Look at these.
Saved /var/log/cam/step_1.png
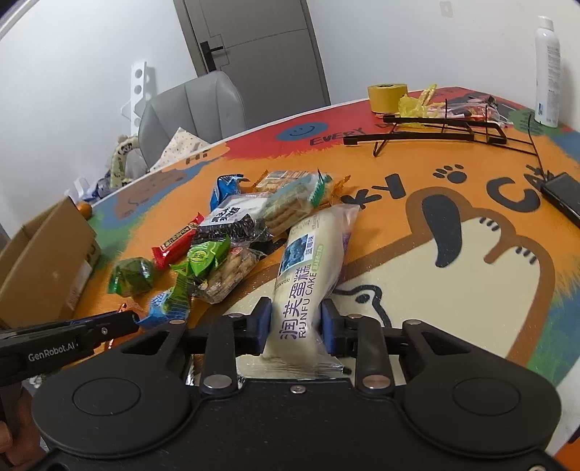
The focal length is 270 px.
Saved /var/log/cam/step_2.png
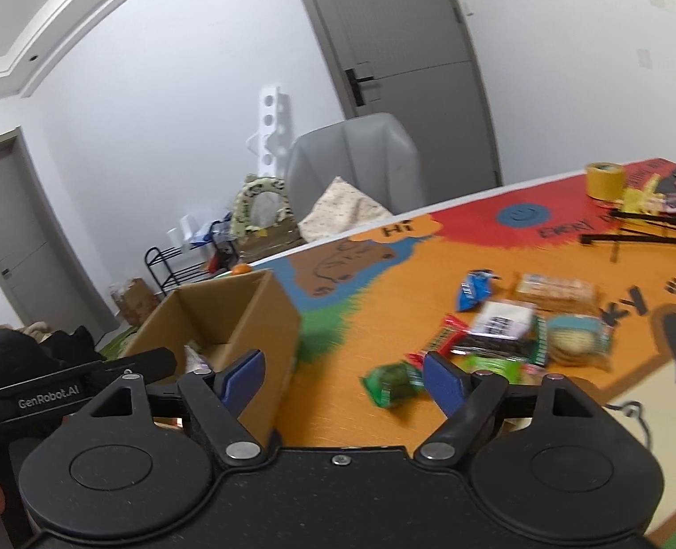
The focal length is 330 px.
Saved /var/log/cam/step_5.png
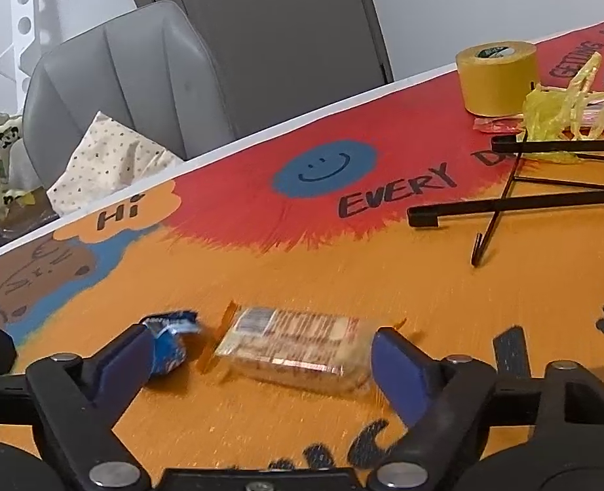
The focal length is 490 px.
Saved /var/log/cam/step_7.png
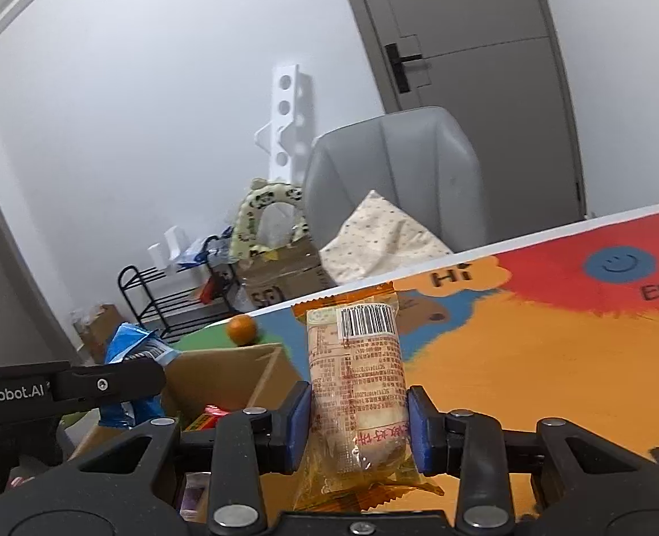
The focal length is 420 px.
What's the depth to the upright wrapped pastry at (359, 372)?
14.0 cm
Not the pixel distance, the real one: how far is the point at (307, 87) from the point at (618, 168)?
136.7 cm
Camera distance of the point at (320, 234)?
110.2 cm
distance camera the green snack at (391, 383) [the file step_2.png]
25.5 cm
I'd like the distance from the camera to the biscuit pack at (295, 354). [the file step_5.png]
23.6 cm
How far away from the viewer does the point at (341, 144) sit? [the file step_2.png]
109.4 cm
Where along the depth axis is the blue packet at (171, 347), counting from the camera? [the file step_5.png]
26.9 cm
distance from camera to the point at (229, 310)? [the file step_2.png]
39.1 cm
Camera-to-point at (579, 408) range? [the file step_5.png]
8.1 cm
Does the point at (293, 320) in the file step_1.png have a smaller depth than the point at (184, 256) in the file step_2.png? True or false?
True
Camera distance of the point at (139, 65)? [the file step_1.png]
131.4 cm
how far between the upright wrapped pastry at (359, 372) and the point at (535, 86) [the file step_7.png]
197.0 cm
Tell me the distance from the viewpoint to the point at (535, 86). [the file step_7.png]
165.6 cm
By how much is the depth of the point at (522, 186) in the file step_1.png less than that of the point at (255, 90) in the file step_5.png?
166.6 cm
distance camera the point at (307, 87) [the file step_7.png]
181.1 cm
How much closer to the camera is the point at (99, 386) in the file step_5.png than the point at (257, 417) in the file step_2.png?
15.8 cm
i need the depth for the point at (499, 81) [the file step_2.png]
138.3 cm
